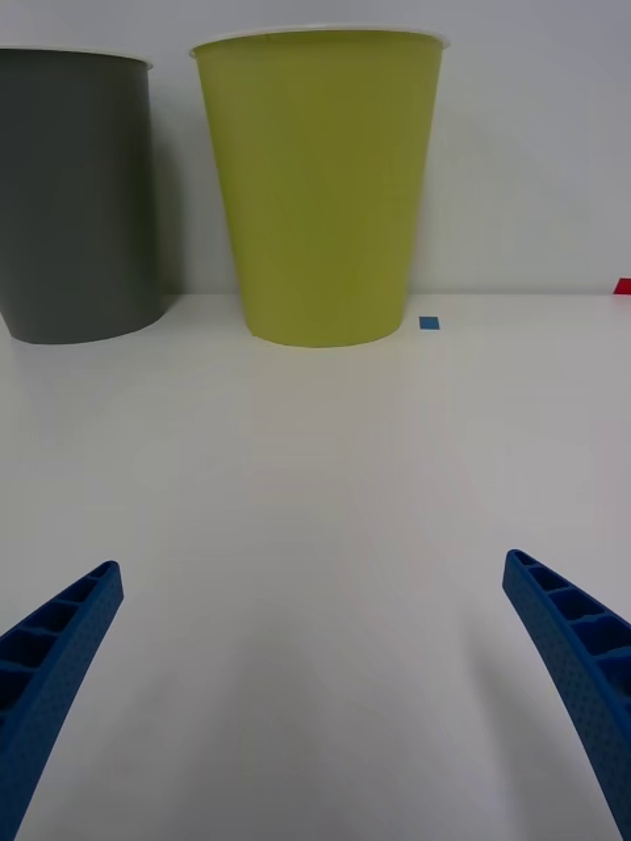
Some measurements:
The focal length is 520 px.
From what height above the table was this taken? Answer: 172 mm.
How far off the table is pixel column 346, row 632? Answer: 0 mm.
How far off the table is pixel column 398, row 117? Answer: 179 mm.
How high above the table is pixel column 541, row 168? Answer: 132 mm.
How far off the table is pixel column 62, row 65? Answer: 220 mm.
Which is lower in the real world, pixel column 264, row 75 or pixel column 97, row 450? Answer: Pixel column 97, row 450.
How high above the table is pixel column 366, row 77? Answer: 203 mm.
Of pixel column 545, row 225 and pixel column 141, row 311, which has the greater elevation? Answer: Pixel column 545, row 225.
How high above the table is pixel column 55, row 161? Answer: 156 mm.
